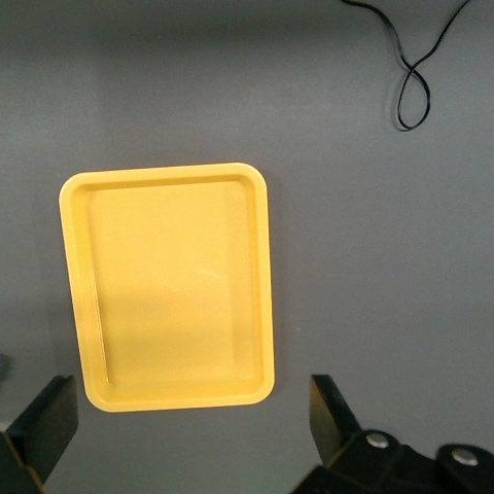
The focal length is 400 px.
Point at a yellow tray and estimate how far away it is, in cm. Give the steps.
Pixel: (168, 186)
Edges: (161, 168), (176, 408)
Size in the image = sqrt((176 - 161)^2 + (408 - 168)^2) = 240 px
Actual size: about 33.0 cm
Distance from the camera = focal length * actual size / size in the image = 400 * 33.0 / 240 = 55.0 cm
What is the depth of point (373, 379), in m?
0.581
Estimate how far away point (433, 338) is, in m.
0.568
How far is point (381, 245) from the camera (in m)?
0.544
